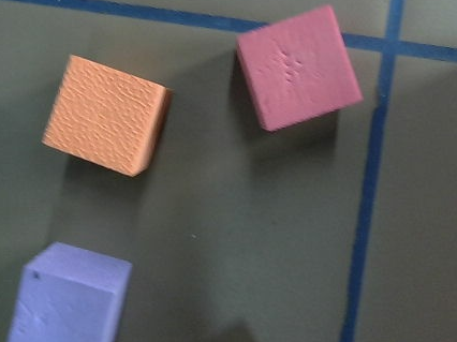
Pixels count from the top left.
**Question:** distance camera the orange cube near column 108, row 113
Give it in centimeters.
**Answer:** 31.1 cm

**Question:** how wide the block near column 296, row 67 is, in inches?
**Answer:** 2.4 in

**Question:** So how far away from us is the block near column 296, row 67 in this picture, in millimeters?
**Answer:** 303 mm

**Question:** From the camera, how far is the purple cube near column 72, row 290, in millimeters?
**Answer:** 315 mm

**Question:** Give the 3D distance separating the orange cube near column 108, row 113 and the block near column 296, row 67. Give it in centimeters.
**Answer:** 11.9 cm

